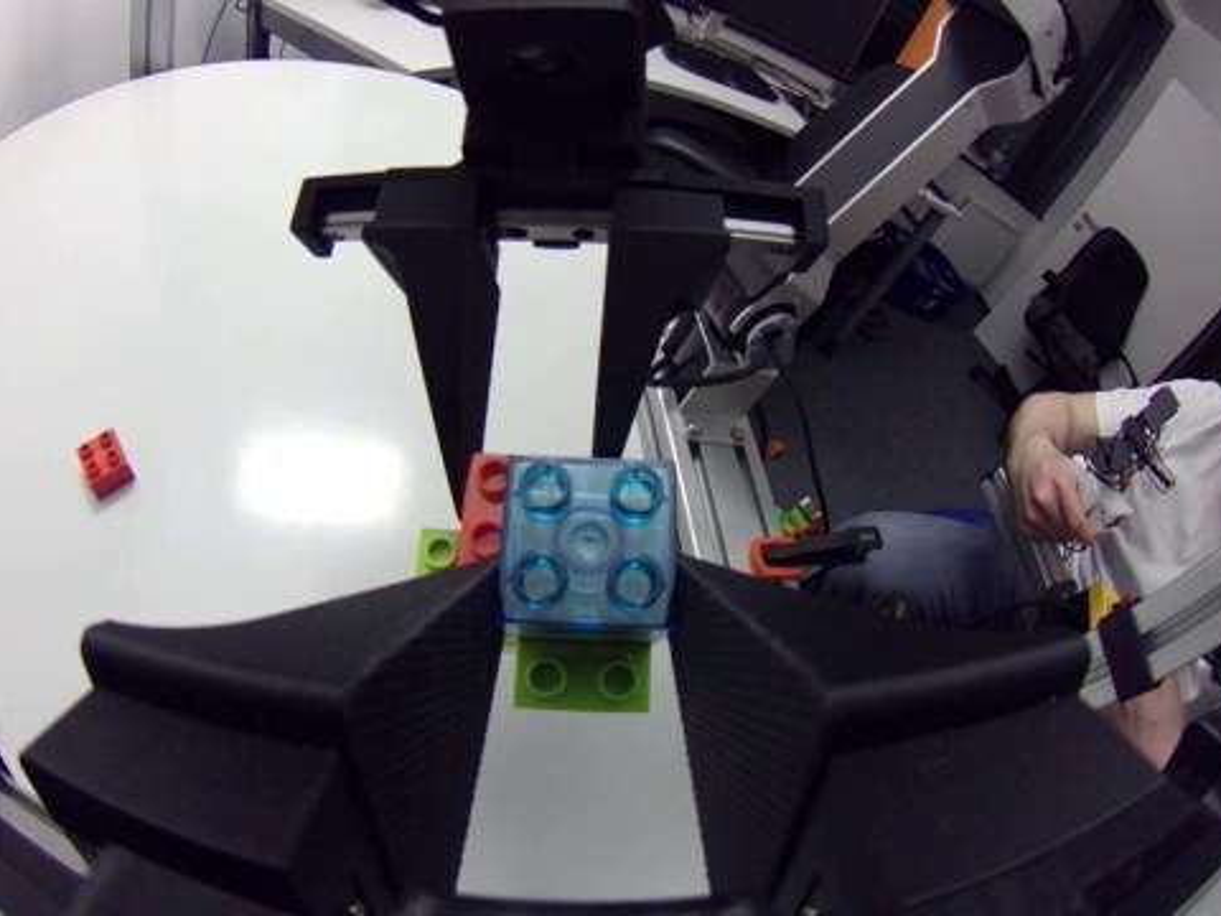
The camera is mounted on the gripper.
Operator: width of the translucent blue brick? Report lengths in mm. No need to be exact.
Robot: 30 mm
